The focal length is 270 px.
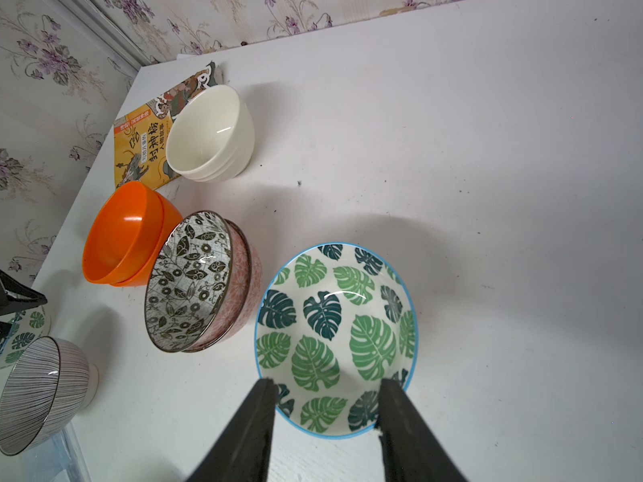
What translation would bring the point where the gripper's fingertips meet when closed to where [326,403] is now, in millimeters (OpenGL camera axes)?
(4, -56, -95)

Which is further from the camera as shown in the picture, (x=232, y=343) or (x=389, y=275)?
(x=232, y=343)

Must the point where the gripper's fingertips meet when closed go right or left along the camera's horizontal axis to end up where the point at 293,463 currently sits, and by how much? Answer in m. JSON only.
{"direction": "left", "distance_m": 0.023}

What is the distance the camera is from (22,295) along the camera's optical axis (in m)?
0.366

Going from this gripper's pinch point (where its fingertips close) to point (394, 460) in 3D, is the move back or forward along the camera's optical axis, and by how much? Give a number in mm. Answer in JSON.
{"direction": "back", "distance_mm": 18}

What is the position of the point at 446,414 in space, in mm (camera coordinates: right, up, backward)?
(89, -115, -193)

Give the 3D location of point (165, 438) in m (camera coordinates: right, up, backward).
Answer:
(-0.163, -0.193, -0.283)

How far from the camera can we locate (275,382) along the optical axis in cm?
19.6

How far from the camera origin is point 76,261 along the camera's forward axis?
1.511 ft

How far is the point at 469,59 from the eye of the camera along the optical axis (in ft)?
0.897

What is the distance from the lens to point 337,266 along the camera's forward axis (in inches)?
8.54

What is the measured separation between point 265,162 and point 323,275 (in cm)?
18.7

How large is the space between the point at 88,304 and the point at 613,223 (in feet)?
1.999

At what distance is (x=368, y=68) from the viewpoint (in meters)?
0.325

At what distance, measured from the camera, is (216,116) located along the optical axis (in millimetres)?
357

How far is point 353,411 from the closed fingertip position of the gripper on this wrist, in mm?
99

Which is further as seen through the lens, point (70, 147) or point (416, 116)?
point (70, 147)

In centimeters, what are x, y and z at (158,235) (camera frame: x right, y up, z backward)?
(-17.5, 0.6, -29.1)

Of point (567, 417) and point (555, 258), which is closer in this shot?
point (567, 417)

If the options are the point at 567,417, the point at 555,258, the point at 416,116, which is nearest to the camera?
the point at 567,417

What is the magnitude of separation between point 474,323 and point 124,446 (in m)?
0.381

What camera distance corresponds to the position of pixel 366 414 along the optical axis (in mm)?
168

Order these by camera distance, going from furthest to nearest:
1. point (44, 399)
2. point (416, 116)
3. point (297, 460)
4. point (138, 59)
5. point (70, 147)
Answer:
point (138, 59), point (70, 147), point (44, 399), point (416, 116), point (297, 460)

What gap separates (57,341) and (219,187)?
0.825 ft

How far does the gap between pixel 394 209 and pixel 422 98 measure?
12.0 centimetres

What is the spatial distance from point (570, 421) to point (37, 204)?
82.0 centimetres

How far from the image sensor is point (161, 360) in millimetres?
317
